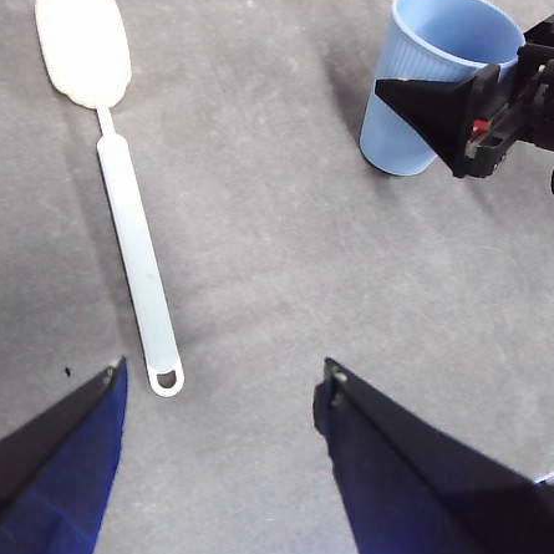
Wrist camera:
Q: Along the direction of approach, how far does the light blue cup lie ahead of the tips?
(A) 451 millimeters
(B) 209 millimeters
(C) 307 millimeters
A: C
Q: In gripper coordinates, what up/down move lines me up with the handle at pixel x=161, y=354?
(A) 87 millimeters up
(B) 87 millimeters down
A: B
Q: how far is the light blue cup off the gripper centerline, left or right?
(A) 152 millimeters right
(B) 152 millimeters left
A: A
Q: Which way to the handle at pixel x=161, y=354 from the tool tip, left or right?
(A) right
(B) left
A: B
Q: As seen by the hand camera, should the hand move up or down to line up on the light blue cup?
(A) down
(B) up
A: B
